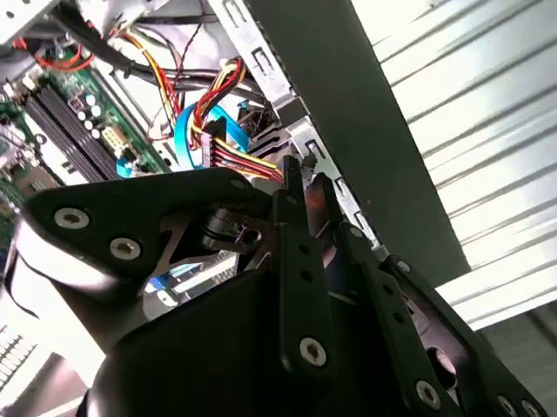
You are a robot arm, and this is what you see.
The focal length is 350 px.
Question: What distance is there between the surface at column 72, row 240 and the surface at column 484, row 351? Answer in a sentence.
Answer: As the crow flies, the surface at column 72, row 240 to the surface at column 484, row 351 is 10.7 centimeters.

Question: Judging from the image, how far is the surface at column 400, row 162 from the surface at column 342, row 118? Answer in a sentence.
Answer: From the surface at column 400, row 162 to the surface at column 342, row 118 it is 3.6 centimeters.

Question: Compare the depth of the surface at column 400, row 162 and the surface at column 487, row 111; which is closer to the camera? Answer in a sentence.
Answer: Weighing the surface at column 400, row 162 against the surface at column 487, row 111 for camera distance, the nearer is the surface at column 400, row 162.

